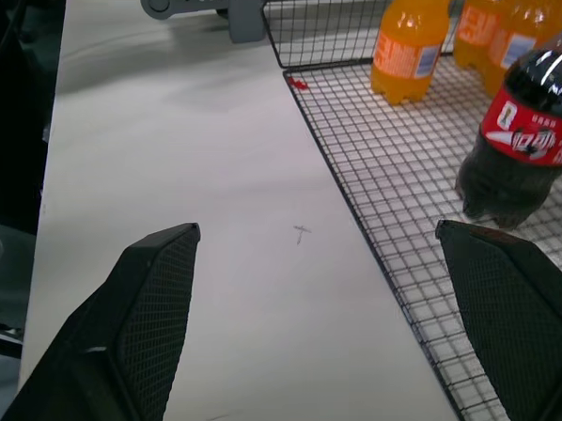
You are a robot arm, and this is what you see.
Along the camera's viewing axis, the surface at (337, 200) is 29 cm out.
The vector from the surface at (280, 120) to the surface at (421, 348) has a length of 24 cm.
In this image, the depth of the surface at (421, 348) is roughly 21 cm.
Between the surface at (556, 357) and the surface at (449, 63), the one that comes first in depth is the surface at (556, 357).
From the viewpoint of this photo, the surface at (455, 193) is 30 cm away.
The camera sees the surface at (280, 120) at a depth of 36 cm.
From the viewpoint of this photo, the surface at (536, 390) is 6 cm away.
